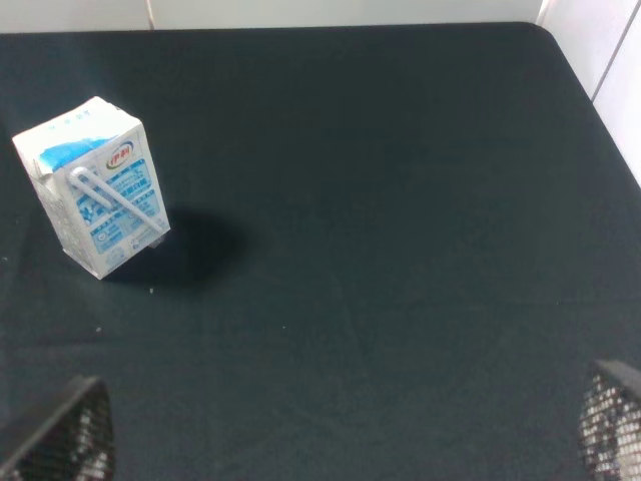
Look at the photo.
How wide do my fingers need to spread to hold the carton? Answer in a sentence.
A gripper closing on the carton needs an opening of about 7.4 centimetres.
In this picture, how far from the camera is the carton? Answer in a sentence.
The range from the camera to the carton is 36.1 centimetres.
